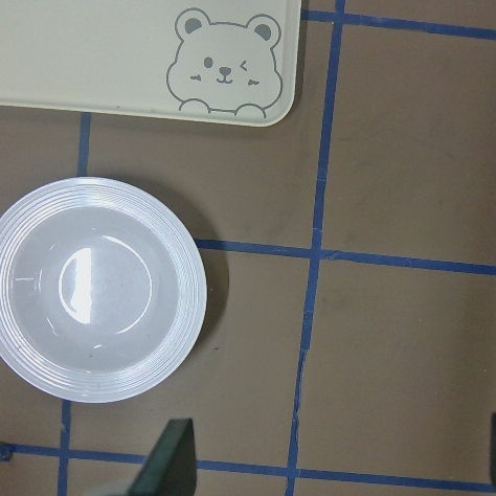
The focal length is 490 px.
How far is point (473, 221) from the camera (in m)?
0.510
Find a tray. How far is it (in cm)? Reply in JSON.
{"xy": [93, 53], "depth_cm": 48.5}
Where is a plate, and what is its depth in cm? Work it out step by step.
Position in the image: (93, 288)
Edges: (91, 178), (91, 402)
Size in pixels = 402 - 178 = 224 px
Actual size ≈ 22.3 cm
Depth = focal length · actual size / size in pixels = 490 · 22.3 / 224 = 48.8 cm
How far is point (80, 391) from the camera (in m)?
0.488
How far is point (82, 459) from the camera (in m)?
0.525
